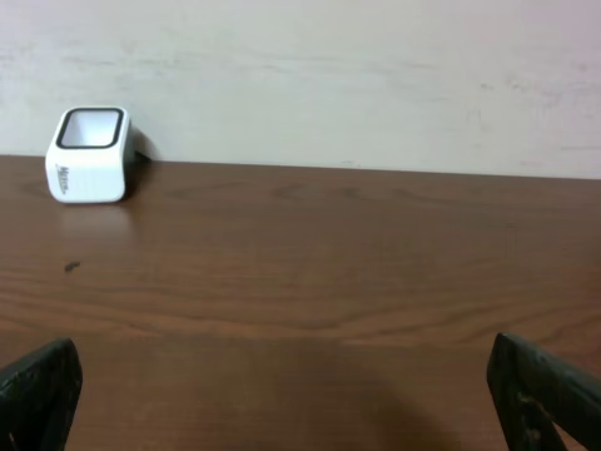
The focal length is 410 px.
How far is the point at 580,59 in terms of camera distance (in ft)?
1.80

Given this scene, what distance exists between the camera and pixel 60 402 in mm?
85

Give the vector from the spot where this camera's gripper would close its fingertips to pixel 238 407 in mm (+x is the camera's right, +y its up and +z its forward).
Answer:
(-36, -86, 172)

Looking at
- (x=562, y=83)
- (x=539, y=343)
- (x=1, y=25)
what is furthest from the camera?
(x=562, y=83)

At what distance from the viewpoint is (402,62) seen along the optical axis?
21.37 inches

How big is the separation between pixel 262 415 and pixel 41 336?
18.4cm

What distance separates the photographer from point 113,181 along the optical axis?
46.4 cm

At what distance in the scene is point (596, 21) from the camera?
527 millimetres

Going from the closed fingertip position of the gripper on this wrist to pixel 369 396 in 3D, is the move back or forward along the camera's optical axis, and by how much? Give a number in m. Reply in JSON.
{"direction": "forward", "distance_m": 0.188}

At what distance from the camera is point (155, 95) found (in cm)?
55.2

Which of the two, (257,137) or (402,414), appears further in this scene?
(257,137)

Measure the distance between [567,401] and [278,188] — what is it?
48.9cm

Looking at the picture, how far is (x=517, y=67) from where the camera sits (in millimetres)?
551

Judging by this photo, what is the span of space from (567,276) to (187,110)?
49.9cm

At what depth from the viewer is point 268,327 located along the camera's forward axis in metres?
0.33

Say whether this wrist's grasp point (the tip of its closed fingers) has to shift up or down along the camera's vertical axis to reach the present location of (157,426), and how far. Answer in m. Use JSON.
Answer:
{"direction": "down", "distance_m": 0.092}

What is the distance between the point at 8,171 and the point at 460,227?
603mm

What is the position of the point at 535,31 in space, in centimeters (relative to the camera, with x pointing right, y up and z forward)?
(29.8, 24.6, 53.0)

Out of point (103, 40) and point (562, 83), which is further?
point (562, 83)

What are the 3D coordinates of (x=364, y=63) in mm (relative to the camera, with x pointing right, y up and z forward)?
(84, 215, 542)

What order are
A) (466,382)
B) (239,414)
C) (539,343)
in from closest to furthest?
(239,414) → (466,382) → (539,343)

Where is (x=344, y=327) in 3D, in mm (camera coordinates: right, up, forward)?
(36, -84, 337)

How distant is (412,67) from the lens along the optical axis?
1.791 feet

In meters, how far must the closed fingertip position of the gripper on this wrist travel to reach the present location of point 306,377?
0.21

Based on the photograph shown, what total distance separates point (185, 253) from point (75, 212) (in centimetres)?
16.1

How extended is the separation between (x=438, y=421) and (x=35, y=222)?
0.44 m

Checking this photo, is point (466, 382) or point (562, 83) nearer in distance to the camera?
point (466, 382)
